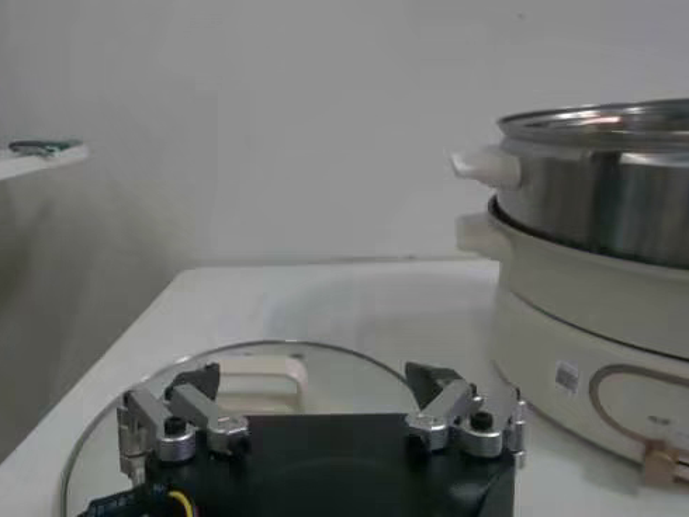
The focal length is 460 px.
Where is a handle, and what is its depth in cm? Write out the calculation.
Position in the image: (487, 166)
Edges: (453, 167), (519, 167)
Size in the image = 519 - 453 = 66 px
Actual size ~ 4.6 cm
Distance = focal length * actual size / size in the image = 460 * 4.6 / 66 = 32.1 cm
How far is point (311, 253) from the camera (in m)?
0.723
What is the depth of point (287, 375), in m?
0.327
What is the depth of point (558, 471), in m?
0.311
